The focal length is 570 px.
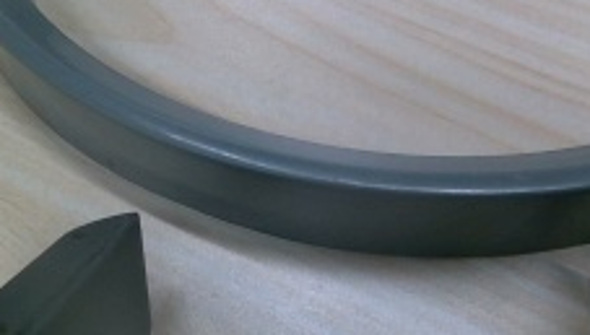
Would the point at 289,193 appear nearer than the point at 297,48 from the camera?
Yes

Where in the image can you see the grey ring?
(383,175)

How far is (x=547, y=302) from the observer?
0.101 metres

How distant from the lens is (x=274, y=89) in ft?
0.431

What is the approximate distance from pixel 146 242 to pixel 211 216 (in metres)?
0.014

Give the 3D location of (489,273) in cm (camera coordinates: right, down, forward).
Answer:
(3.7, 2.0, 10.5)

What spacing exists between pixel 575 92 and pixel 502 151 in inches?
0.99

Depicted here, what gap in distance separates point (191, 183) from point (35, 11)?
0.050 metres

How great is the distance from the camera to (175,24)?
144 mm

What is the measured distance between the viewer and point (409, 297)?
4.06 inches

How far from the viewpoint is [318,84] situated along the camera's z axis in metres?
0.132

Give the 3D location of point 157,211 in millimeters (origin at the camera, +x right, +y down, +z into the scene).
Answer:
(-28, 9, 115)

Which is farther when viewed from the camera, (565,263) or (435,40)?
(435,40)

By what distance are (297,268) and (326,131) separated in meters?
0.033

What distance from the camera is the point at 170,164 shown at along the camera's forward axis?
0.347 feet

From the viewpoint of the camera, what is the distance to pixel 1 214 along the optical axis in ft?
0.383

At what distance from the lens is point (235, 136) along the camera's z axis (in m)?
0.102

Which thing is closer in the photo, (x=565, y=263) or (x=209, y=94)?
(x=565, y=263)
